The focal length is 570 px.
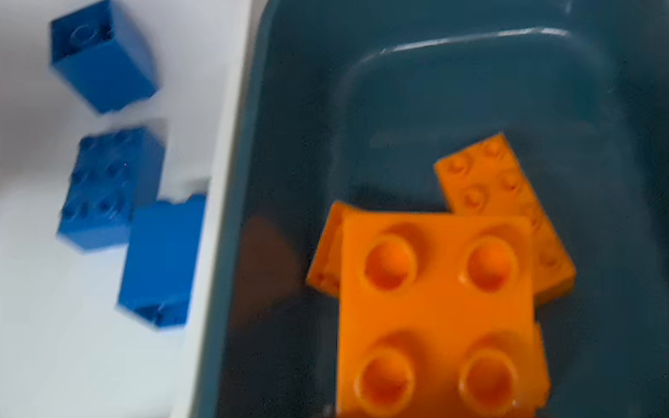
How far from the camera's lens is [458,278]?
0.301 ft

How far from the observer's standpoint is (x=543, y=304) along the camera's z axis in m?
0.217

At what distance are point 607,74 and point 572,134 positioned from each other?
0.110 feet

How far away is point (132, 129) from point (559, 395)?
213 millimetres

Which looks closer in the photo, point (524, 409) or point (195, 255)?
point (524, 409)

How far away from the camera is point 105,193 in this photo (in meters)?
0.270

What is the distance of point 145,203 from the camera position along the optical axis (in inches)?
11.09

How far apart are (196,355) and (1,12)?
0.219 meters

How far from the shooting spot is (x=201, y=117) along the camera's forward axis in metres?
0.306

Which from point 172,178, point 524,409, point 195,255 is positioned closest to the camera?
point 524,409

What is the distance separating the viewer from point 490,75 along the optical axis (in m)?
0.265

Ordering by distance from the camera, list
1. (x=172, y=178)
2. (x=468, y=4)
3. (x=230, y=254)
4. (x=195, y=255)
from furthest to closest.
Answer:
(x=172, y=178)
(x=468, y=4)
(x=195, y=255)
(x=230, y=254)

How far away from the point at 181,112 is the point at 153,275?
101 millimetres

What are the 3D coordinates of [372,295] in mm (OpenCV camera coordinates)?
(7, 12, 95)

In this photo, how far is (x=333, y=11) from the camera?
0.851 ft

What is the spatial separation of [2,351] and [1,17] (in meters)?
0.150

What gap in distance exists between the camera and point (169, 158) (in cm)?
30.0

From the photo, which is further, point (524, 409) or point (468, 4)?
point (468, 4)

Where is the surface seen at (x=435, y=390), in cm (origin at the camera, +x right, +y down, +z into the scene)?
(1.6, 2.6, 9.1)

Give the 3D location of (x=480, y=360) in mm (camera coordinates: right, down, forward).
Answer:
(23, 22, 90)

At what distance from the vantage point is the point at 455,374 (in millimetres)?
91

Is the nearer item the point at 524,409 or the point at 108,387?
the point at 524,409

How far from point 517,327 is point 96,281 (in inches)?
9.19
